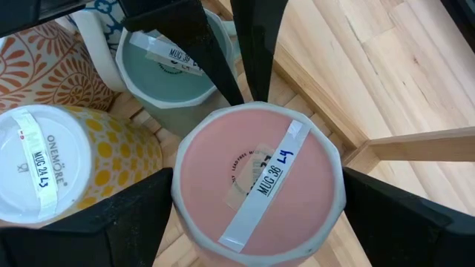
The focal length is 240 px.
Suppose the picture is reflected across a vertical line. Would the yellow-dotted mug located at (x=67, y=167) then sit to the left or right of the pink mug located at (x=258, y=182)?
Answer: Right.
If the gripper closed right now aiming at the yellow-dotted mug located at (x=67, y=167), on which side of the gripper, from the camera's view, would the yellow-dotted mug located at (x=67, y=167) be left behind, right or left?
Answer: Left.
